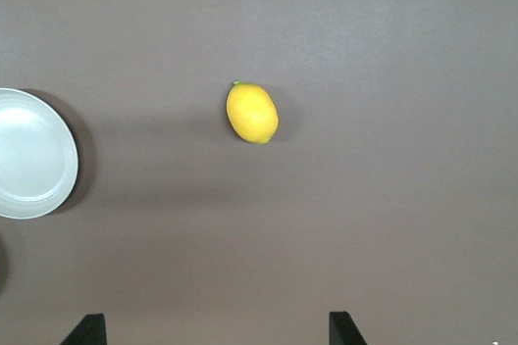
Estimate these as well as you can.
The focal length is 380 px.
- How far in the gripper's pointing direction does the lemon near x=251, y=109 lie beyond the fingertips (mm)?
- 346 millimeters
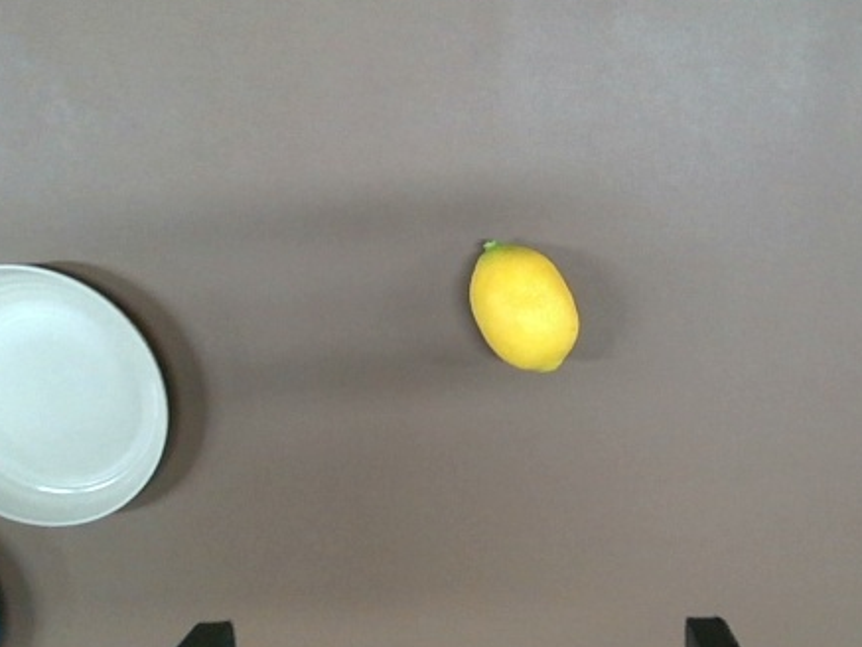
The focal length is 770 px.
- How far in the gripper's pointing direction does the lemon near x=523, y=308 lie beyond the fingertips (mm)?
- 312 millimeters
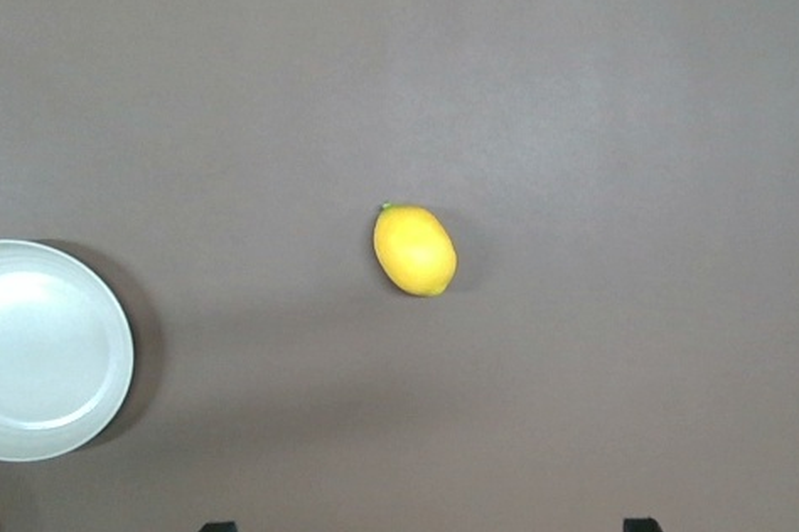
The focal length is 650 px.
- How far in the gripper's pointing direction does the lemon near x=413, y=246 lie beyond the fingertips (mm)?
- 394 millimeters
